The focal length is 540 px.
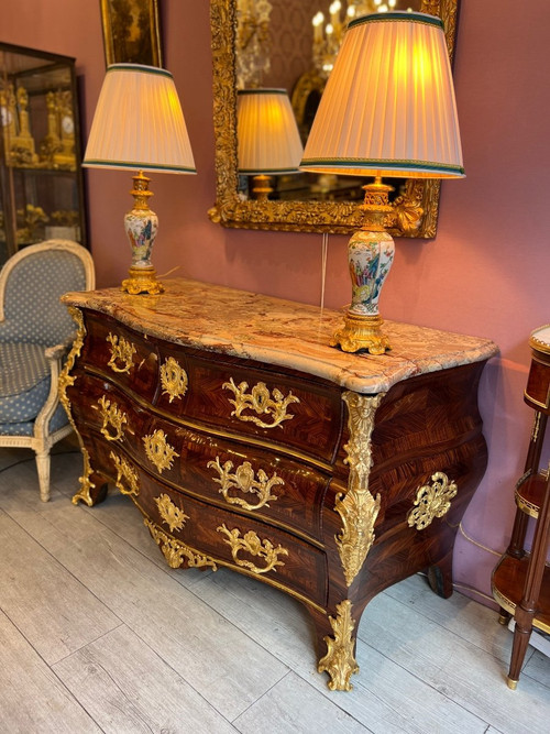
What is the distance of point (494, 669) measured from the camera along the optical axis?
161cm

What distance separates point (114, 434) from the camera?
6.75 feet

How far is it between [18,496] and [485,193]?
7.46 ft

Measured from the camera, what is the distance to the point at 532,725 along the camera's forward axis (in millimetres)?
1438

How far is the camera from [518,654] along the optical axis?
152 cm

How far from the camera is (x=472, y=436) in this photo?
1684mm

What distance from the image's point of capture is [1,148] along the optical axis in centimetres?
287

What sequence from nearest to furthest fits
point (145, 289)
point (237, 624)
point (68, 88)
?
point (237, 624) < point (145, 289) < point (68, 88)

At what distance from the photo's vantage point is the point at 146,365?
1819 mm

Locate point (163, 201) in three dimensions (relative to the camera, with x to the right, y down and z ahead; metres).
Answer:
(-0.54, -0.80, 2.60)

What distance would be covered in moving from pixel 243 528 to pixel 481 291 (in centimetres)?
103

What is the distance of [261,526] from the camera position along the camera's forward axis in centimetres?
159

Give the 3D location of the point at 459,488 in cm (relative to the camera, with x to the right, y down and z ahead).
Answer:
(56, 37, 164)

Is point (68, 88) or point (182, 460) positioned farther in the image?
point (68, 88)

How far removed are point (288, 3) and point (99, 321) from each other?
1339mm

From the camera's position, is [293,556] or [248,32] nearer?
[293,556]

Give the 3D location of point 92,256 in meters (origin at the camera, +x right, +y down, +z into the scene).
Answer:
(-1.08, -0.65, 3.18)

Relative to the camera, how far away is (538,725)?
4.72 ft

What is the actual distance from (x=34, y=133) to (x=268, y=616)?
9.05 ft

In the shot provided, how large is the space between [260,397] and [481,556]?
1.00 meters

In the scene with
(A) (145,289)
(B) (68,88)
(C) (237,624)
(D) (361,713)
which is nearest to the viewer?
(D) (361,713)

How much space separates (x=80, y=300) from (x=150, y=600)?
43.7 inches

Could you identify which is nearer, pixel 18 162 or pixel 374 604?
pixel 374 604
